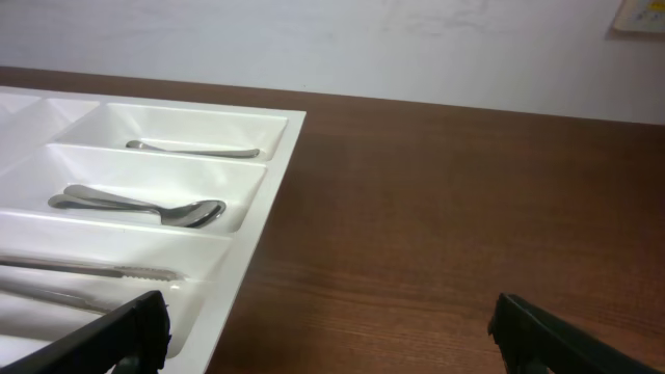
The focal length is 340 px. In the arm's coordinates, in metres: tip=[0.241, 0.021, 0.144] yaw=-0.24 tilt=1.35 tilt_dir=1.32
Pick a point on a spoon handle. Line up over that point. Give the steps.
Spoon handle: pixel (79, 191)
Where the gripper would land: below the picture
Error right in the picture ~ -0.264 m
Error up in the picture ~ 0.227 m
Picture right, in the arm's axes = (cos(yaw), sin(yaw)) = (cos(-0.24), sin(-0.24)) = (0.971, -0.238)
Picture up, in the arm's axes = (-sin(yaw), cos(yaw)) = (0.238, 0.971)
Move = error right * picture right + error up * picture up = -0.264 * (0.971, -0.238) + 0.227 * (0.238, 0.971) = (-0.202, 0.283) m
Goal = tip + move = (0.241, 0.021) + (-0.202, 0.283) = (0.039, 0.304) m
Length of the move = sqrt((-0.202)**2 + 0.283**2) = 0.348 m
Lined up to begin with (within 0.02 m)? 0.348 >= 0.02, so no
